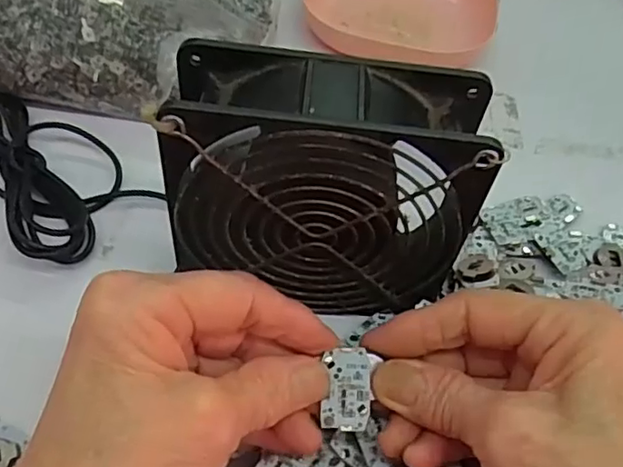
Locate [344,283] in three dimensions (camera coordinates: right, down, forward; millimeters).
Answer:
(15, 22, 263)

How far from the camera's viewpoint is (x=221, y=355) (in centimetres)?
21.4

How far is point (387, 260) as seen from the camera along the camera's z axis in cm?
24.7

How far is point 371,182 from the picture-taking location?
0.21 m

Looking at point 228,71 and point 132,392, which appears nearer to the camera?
point 132,392

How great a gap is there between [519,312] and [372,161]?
71mm

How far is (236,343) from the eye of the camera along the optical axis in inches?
8.42

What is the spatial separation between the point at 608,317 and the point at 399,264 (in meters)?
0.09

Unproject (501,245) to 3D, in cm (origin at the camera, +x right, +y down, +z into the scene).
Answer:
(10.0, 0.6, 31.0)

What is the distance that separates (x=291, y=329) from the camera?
20.5cm

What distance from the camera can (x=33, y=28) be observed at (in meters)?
0.33

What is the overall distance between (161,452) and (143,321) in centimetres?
3.7

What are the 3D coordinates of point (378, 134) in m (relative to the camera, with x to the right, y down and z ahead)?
(0.022, -0.032, 0.193)

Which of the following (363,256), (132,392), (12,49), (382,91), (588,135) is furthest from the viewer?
(588,135)

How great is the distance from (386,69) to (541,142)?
0.662 feet

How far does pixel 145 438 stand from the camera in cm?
16.1

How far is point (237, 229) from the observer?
0.24 metres

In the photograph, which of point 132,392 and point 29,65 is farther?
point 29,65

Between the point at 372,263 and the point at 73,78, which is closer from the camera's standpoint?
the point at 372,263

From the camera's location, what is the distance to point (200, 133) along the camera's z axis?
198mm

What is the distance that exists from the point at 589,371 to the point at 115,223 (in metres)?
0.23

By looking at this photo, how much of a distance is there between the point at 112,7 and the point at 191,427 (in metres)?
0.28

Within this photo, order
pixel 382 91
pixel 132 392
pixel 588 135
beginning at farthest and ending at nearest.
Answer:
1. pixel 588 135
2. pixel 382 91
3. pixel 132 392
